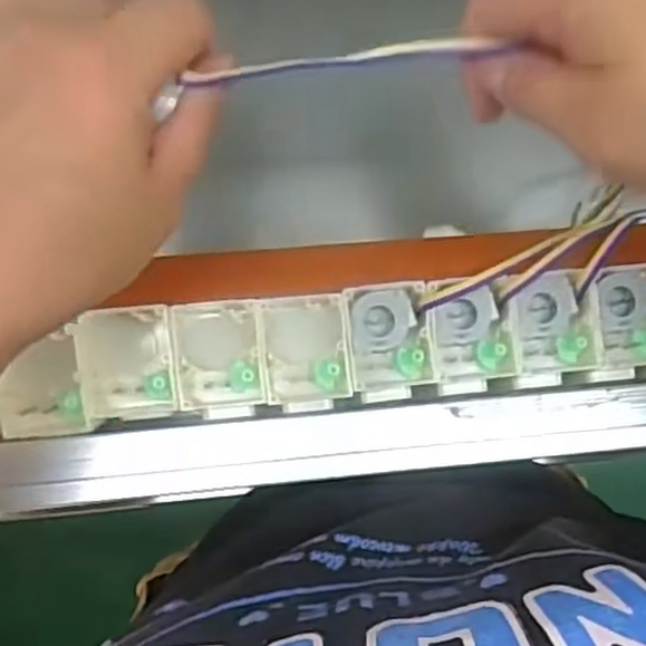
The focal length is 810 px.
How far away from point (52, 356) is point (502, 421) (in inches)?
7.55

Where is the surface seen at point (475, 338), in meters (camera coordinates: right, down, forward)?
(0.066, 0.007, 0.344)

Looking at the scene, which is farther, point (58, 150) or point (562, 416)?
point (562, 416)

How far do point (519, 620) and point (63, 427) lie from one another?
0.672 ft

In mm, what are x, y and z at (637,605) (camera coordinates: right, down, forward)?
(92, 83, 224)

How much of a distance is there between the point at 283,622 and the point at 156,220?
5.05 inches

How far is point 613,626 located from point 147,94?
197 millimetres

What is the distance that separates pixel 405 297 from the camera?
1.127 feet

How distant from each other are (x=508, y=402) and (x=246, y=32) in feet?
1.822

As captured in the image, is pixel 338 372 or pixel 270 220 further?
pixel 270 220

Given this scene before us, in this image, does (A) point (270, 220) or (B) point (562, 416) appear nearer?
(B) point (562, 416)

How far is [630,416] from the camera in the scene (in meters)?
0.364

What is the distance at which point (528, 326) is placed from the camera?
0.349 m

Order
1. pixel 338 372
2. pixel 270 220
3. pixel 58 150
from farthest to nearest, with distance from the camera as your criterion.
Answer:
pixel 270 220
pixel 338 372
pixel 58 150

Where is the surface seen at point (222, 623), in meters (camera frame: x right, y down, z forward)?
(-0.032, 0.095, 0.251)

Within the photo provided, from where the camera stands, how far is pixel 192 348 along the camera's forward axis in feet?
1.169

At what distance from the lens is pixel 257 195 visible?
2.421 ft

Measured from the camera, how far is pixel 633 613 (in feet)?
0.722

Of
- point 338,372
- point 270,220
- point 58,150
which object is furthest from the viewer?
point 270,220

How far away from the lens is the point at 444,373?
346 millimetres

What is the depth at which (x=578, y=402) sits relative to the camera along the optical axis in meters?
0.357

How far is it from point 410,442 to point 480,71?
0.557 feet

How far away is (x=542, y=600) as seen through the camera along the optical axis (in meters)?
0.233
